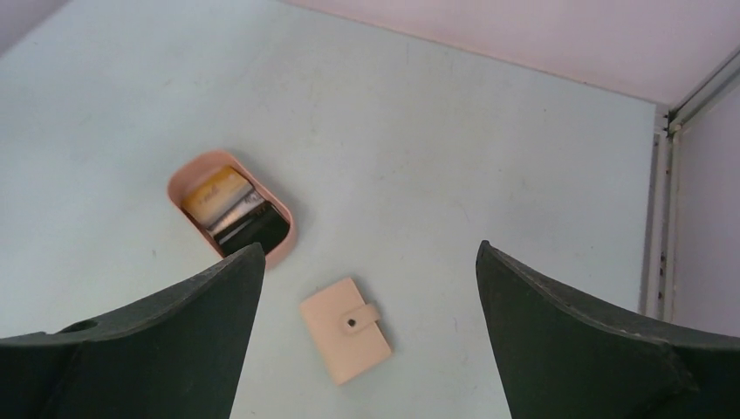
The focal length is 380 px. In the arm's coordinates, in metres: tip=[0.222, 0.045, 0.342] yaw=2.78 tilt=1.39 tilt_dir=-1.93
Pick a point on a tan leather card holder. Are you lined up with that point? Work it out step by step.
Tan leather card holder: pixel (338, 314)
Spot straight below the gripper: (376, 355)
Offset right in the picture ≈ -0.045 m
Offset up in the picture ≈ 0.045 m
Picture right, in the arm's axes = (cos(yaw), sin(yaw)) = (cos(2.78), sin(2.78)) = (-0.935, 0.354)
Picture up, in the arm's axes = (-sin(yaw), cos(yaw)) = (-0.354, -0.935)
Move = offset right × picture right + offset up × picture up = -0.045 × (-0.935, 0.354) + 0.045 × (-0.354, -0.935) = (0.026, -0.058) m
Goal = tip + move = (0.222, 0.045) + (0.026, -0.058) = (0.248, -0.013) m
Distance to move = √(0.026² + (-0.058)²) = 0.064 m
Lined up (within 0.02 m)? 0.064 ≥ 0.02, so no
